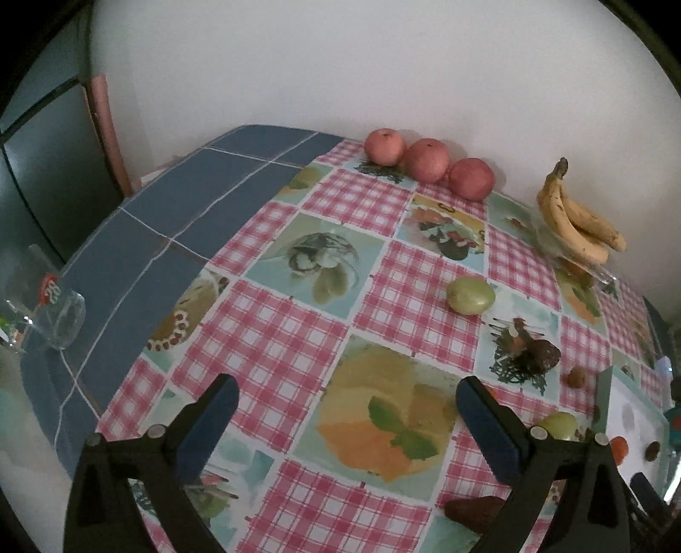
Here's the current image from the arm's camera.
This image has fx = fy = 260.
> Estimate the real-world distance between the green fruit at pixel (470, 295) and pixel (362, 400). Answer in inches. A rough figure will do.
5 inches
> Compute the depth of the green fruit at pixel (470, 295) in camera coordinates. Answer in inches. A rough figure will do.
9 inches
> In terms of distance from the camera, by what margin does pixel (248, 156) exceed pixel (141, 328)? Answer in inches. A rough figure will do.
8 inches
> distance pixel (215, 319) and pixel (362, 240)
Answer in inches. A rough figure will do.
7 inches
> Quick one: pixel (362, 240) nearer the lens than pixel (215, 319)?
nope
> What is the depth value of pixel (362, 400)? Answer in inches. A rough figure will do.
8 inches
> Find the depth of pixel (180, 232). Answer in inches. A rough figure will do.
11 inches
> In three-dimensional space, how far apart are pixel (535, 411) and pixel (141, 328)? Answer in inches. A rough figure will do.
16 inches
